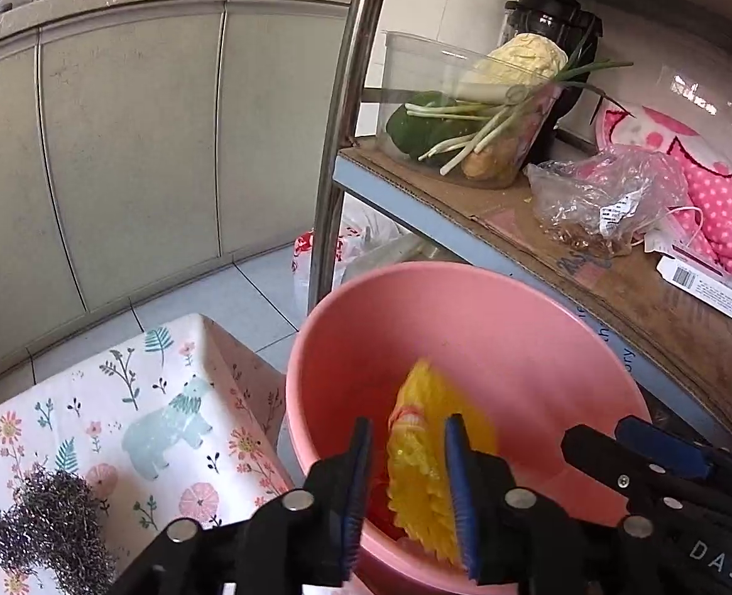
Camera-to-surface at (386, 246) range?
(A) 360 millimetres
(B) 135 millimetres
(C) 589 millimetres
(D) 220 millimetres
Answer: C
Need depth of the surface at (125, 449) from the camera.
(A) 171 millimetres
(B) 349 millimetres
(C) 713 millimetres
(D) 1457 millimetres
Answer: A
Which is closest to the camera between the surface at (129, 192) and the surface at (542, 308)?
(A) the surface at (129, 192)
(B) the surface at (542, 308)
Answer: B
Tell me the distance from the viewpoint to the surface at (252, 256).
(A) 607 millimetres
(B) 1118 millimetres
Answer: B
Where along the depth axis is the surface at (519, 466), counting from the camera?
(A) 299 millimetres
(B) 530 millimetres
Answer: A
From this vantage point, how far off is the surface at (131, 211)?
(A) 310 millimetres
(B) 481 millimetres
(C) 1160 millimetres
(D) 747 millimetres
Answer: D
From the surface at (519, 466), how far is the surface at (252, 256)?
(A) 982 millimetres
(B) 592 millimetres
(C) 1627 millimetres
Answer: A
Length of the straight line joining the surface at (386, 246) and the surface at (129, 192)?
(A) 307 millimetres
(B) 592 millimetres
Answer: B
